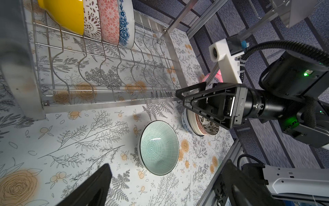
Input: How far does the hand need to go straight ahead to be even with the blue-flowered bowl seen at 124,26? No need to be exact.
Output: 0.24 metres.
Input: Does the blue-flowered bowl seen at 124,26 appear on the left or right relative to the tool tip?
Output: Left.
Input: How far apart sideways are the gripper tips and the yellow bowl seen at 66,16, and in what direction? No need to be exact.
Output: 0.18 metres to the left.
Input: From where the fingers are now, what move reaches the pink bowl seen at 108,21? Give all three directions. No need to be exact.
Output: 0.12 metres to the left, then 0.12 metres up, then 0.22 metres forward.
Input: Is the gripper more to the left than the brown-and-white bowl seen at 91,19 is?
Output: No.
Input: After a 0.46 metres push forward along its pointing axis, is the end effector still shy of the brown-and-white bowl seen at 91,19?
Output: No.
